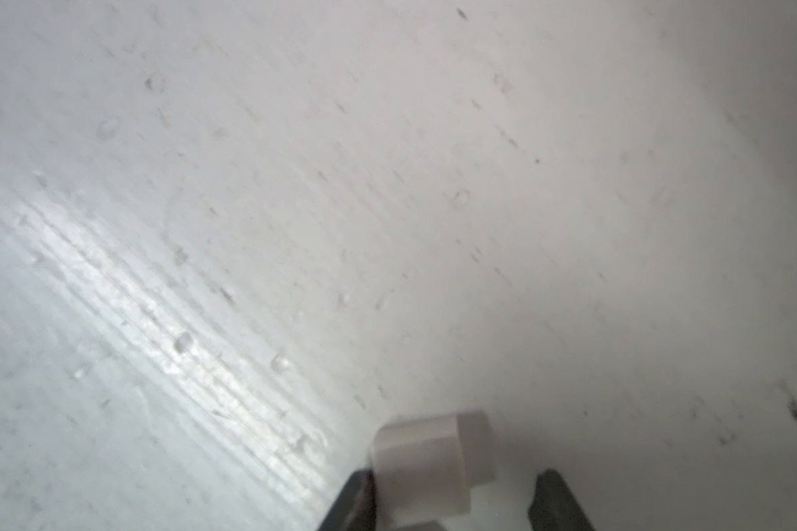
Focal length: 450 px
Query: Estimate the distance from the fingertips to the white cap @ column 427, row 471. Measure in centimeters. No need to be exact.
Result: I estimate 1 cm.
